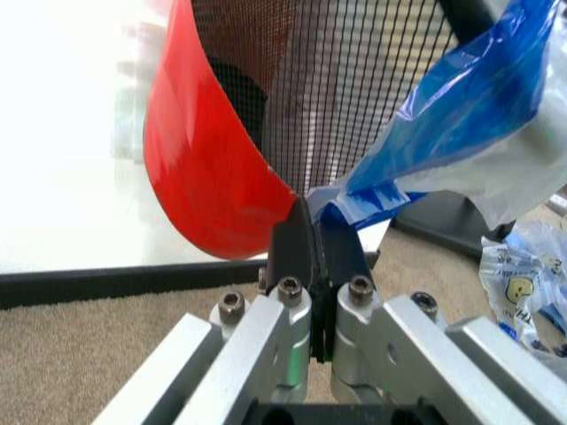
Need the farther of the surface at (429, 247) and the surface at (97, 225) from the camera.
the surface at (429, 247)

Next, the distance between the surface at (84, 283) and the surface at (387, 272).
29.6 inches

How far back from the lens is the surface at (57, 96)?
13.3 inches

how far the surface at (119, 221) from the surface at (180, 306)
6.4 inches

whether the surface at (387, 272) is farther from the viewer than the surface at (119, 221)
Reply YES or NO.
YES

Can you tell how far the surface at (180, 306) is from the camera?
20.9 inches

